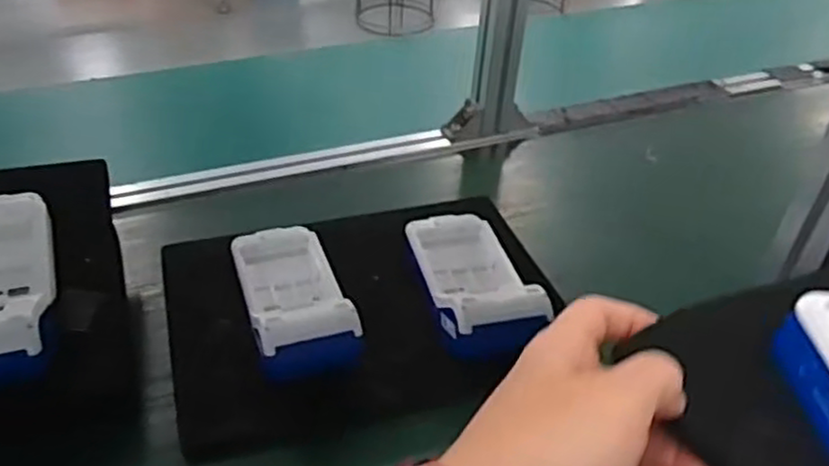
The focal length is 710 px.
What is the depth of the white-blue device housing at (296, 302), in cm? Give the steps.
Opposite edges: (279, 228), (320, 374)
Physical size ≈ 13.0 cm
Size in pixels = √((320 − 279)² + (374 − 228)²) = 152 px
Distance from the camera = focal length × physical size ÷ size in pixels = 710 × 13.0 ÷ 152 = 60.7 cm
